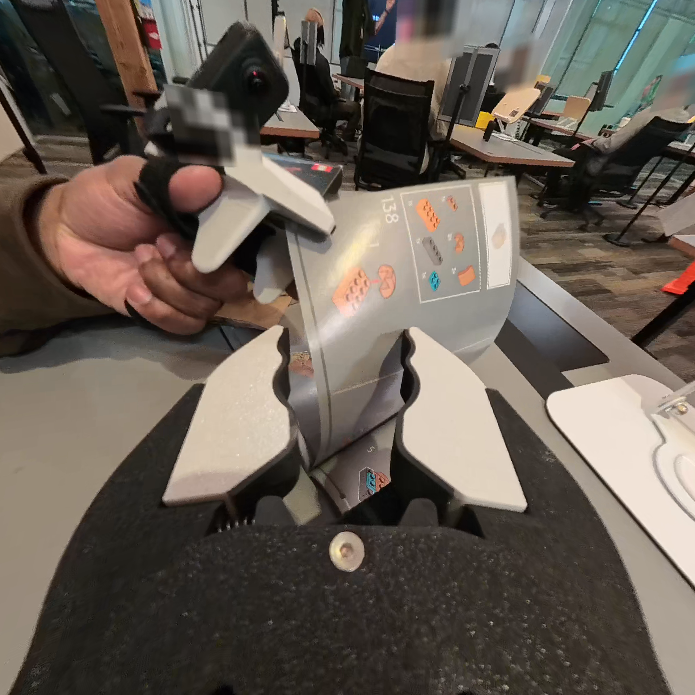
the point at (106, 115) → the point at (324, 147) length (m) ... 3.11
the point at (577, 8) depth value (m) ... 4.55
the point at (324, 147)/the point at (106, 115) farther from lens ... point at (324, 147)
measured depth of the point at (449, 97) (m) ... 1.64
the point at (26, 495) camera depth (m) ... 0.18
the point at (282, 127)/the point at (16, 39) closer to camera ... point at (282, 127)
